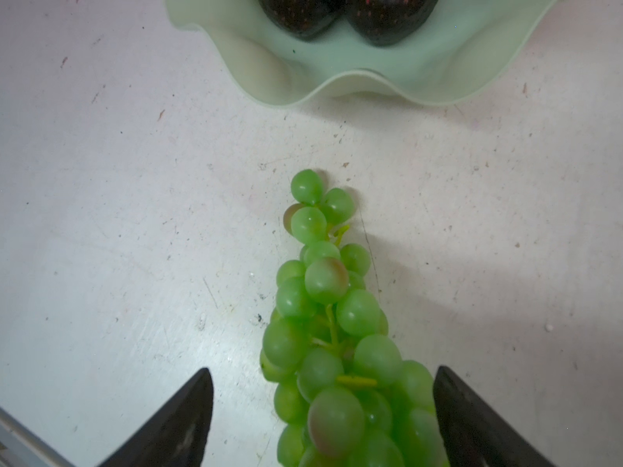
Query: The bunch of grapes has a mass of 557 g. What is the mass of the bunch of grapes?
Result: 557 g
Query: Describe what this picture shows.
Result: A bunch of green grapes lies on a scuffed white surface between two dark gripper fingers, with a pale green bowl holding dark round objects at the top.
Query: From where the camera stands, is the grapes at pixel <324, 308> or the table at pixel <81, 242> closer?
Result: It's the grapes.
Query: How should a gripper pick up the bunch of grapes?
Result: Gently, without squeezing hard
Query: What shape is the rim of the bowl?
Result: The rim of the bowl is wavy.
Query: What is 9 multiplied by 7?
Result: 9 multiplied by 7 is 63.
